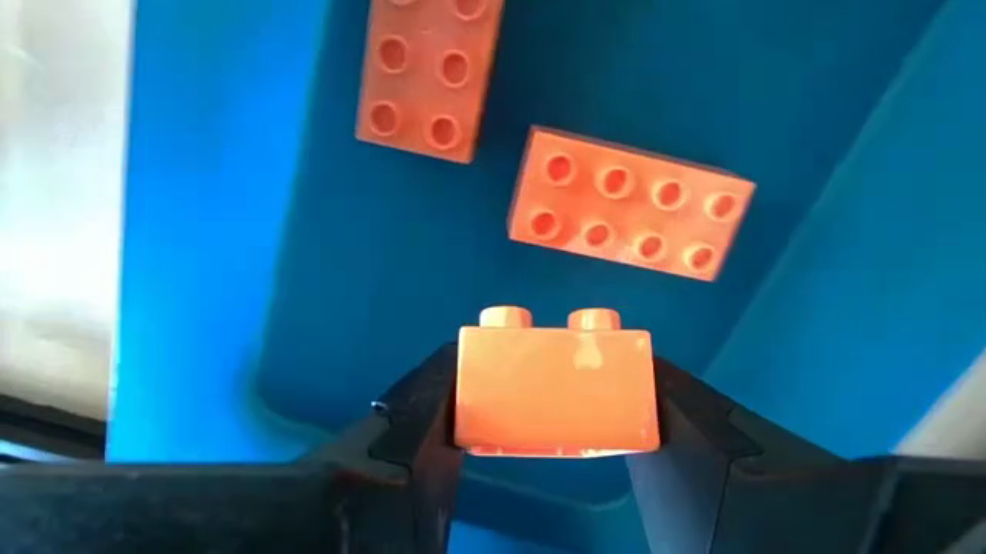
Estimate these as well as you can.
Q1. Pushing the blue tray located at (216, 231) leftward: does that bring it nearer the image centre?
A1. no

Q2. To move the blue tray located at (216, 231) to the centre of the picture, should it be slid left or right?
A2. right

